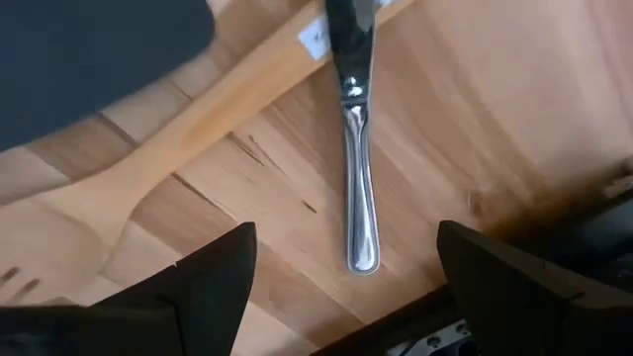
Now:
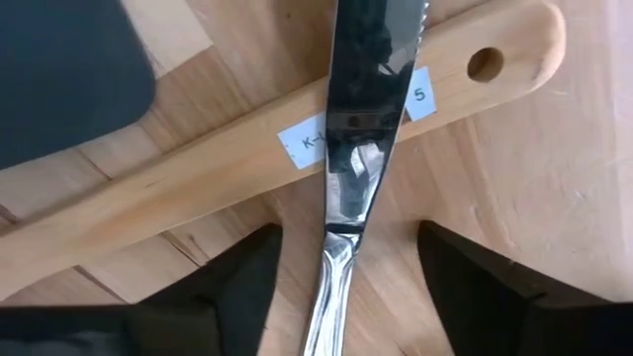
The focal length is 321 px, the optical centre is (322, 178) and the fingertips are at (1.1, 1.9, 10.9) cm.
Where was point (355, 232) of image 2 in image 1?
[362, 103]
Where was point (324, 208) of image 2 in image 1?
[338, 92]
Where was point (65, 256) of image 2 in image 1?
[169, 165]
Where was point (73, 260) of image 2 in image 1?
[174, 166]
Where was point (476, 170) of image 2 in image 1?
[442, 44]
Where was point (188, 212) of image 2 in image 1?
[246, 110]
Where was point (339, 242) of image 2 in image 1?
[354, 115]
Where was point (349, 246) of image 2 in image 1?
[361, 115]
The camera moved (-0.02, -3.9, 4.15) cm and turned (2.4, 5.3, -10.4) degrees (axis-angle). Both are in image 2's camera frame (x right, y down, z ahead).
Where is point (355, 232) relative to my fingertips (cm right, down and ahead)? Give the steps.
Match in image 1: (362, 103)
Lens distortion: small
Corrected for the turn = (362, 103) rotated by (-2.4, -5.3, 10.4) degrees = (343, 123)
Parallax in y = 123 - 232 = -109 px
Pixels from centre = 123 - 178 = -55 px
Depth = (focal length * move down - pixels from centre * move ahead) / parallax = (321 * (-3.9) - (-55) * 4.15) / (-109) = (-1251.9 - (-228.25)) / (-109) = -1023.65 / (-109) = 9.4 cm
Right of the camera = (x - centre x) * depth / focal length = (355 - 322) * 9.4 / 321 = 1.0 cm
Down from the camera = (y - centre y) * depth / focal length = (232 - 178) * 9.4 / 321 = 1.6 cm
Offset = (right, down, depth) - fingertips = (1.0, 1.6, 9.4) - (1.1, 1.9, 10.9) = (-0.1, -0.3, -1.5) cm
Would the fingertips close on that exact spot? yes
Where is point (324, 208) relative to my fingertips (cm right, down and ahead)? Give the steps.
Match in image 1: (338, 92)
Lens distortion: small
Corrected for the turn = (338, 92) rotated by (-2.4, -5.3, 10.4) degrees = (322, 108)
Parallax in y = 108 - 208 = -100 px
Pixels from centre = 108 - 178 = -70 px
Depth = (focal length * move down - pixels from centre * move ahead) / parallax = (321 * (-3.9) - (-70) * 4.15) / (-100) = (-1251.9 - (-290.5)) / (-100) = -961.4 / (-100) = 9.6 cm
Right of the camera = (x - centre x) * depth / focal length = (324 - 322) * 9.6 / 321 = 0.1 cm
Down from the camera = (y - centre y) * depth / focal length = (208 - 178) * 9.6 / 321 = 0.9 cm
Offset = (right, down, depth) - fingertips = (0.1, 0.9, 9.6) - (1.1, 1.9, 10.9) = (-1.0, -1.0, -1.3) cm
Would the fingertips close on that exact spot? maybe
